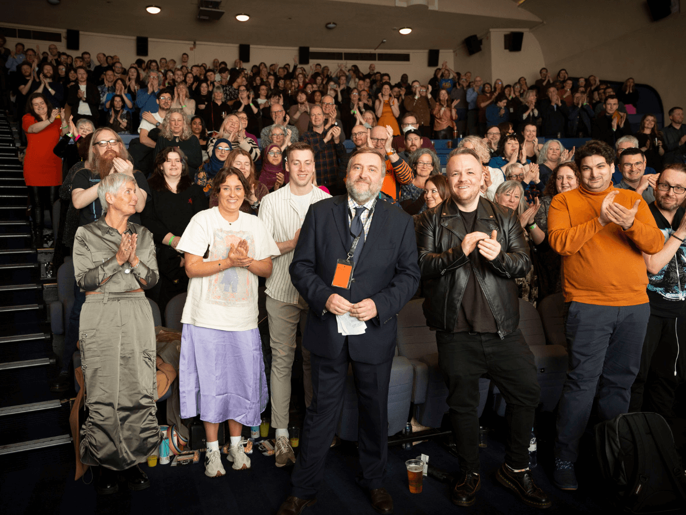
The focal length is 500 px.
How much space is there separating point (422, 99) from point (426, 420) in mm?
7615

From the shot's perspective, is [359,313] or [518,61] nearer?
[359,313]

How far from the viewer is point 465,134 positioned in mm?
10055

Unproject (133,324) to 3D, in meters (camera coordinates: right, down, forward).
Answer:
(-0.97, 0.31, 2.30)

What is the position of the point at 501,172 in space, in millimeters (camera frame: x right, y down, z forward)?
(1316, -706, 4226)

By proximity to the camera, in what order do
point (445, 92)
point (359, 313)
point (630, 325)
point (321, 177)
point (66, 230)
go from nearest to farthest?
point (359, 313) < point (630, 325) < point (66, 230) < point (321, 177) < point (445, 92)

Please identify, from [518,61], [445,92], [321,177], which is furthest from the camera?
[518,61]

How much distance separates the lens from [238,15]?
35.3ft

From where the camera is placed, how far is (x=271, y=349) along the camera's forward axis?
2.84 m

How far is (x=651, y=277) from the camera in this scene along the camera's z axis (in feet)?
8.81

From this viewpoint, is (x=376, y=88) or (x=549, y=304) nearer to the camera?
(x=549, y=304)

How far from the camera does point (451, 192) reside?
2340 mm

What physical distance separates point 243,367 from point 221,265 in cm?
55

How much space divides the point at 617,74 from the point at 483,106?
351 cm

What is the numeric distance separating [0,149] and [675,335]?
23.5 ft

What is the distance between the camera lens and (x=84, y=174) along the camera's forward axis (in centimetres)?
305

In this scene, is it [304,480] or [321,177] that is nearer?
[304,480]

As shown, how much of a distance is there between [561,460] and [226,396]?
5.51 ft

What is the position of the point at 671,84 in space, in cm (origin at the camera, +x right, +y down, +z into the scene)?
(635, -334, 995)

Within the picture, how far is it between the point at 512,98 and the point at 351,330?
340 inches

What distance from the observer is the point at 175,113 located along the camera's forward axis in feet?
13.0

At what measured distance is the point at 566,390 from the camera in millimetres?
2484

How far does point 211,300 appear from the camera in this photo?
2462mm
